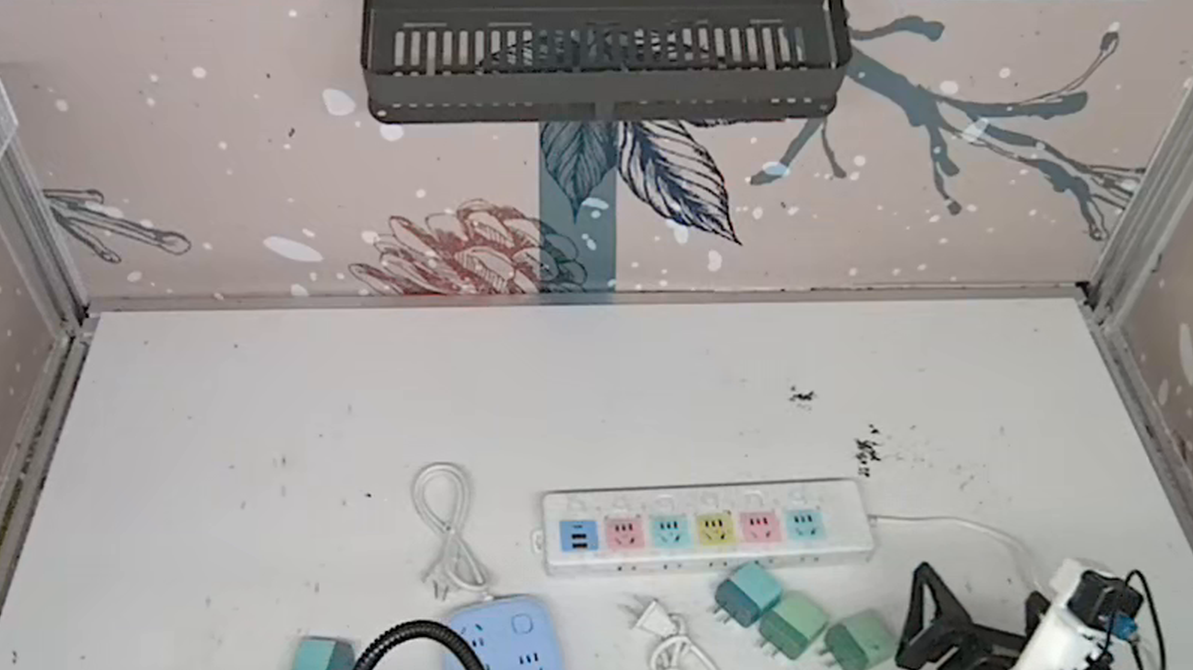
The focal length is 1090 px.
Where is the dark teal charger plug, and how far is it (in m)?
(751, 589), 0.969 m
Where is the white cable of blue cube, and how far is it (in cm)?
(442, 490), 106.5 cm
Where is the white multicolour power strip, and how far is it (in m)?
(711, 528), 1.006 m
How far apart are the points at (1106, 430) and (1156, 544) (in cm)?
13.7
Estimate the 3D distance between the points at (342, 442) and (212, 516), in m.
0.15
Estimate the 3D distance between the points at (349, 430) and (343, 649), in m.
0.27
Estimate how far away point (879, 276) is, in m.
1.27
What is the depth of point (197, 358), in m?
1.20
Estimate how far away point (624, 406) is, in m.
1.14
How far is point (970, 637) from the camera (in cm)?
73.9
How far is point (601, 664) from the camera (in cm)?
95.2
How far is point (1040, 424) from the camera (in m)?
1.11
